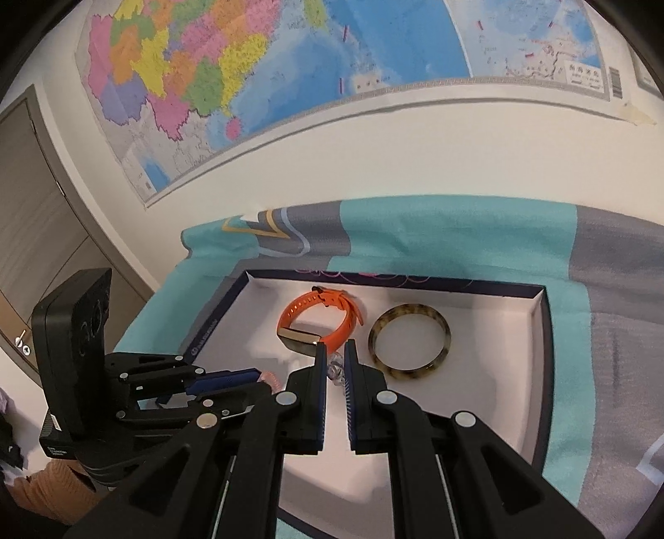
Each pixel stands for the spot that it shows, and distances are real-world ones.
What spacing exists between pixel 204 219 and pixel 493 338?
515 millimetres

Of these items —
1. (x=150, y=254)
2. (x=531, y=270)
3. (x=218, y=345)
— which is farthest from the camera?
(x=150, y=254)

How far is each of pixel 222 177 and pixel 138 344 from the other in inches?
12.22

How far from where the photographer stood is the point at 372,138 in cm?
21.3

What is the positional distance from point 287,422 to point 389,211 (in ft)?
0.75

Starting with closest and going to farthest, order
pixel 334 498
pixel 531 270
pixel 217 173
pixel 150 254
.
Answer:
pixel 334 498 → pixel 531 270 → pixel 217 173 → pixel 150 254

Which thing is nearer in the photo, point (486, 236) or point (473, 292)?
point (473, 292)

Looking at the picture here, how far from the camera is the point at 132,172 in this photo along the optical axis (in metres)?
0.45

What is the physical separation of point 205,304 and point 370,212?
0.823 ft

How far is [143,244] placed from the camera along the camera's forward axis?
0.83 meters

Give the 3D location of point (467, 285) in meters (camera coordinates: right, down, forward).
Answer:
(0.096, -0.001, 0.165)

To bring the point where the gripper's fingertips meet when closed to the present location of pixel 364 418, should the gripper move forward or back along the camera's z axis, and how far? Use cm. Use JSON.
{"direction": "back", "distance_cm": 5.9}

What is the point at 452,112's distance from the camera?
0.524 ft

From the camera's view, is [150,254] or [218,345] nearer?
[218,345]

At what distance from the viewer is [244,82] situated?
20.4 centimetres

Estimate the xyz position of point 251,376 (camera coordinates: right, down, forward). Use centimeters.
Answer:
(-6.2, 6.8, 17.6)

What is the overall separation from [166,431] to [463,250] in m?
0.28

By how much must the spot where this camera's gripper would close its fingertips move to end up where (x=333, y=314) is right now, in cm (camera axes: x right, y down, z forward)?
(-0.1, -1.1, 9.6)

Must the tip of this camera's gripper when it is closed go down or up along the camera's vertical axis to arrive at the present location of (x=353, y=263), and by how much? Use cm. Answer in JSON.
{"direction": "up", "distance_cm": 5.9}

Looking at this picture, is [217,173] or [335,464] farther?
[217,173]

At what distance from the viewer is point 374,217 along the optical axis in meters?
0.26

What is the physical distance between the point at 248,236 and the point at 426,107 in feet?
1.05

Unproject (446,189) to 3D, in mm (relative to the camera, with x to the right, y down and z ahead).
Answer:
(109, -94, 217)

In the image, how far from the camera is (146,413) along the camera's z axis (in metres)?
0.11

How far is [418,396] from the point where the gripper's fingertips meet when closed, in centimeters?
6.9

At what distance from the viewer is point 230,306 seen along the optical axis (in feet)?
0.89

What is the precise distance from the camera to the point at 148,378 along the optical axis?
14.0 centimetres
